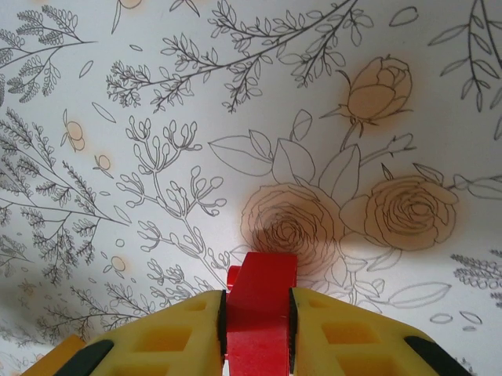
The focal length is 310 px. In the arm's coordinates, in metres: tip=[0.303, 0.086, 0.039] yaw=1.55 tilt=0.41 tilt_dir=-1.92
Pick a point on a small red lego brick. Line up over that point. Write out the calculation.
Small red lego brick: pixel (263, 282)
Spot straight below the gripper: (257, 304)
Error right in the picture ≈ -0.001 m
Error up in the picture ≈ 0.003 m
Picture right, in the arm's axes = (cos(yaw), sin(yaw)) = (cos(1.55), sin(1.55)) = (0.021, 1.000)
Picture up, in the arm's axes = (-sin(yaw), cos(yaw)) = (-1.000, 0.021)
Move = error right * picture right + error up * picture up = -0.001 * (0.021, 1.000) + 0.003 * (-1.000, 0.021) = (-0.003, -0.001) m
Goal = tip + move = (0.303, 0.086) + (-0.003, -0.001) = (0.300, 0.085) m
Distance to move = sqrt((-0.003)^2 + (-0.001)^2) = 0.003 m
Lined up before the move (within 0.02 m)? 0.003 < 0.02, so yes
